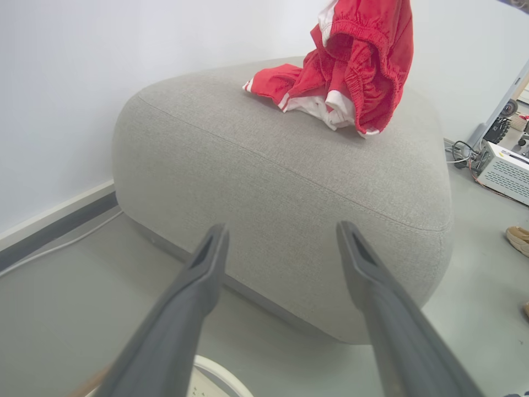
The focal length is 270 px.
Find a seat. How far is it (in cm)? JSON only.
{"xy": [287, 166], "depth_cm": 34.3}
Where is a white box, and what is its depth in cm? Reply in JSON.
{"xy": [513, 180], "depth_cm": 122.4}
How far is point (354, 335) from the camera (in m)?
0.399
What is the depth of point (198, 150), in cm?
36.7
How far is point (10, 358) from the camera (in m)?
0.364
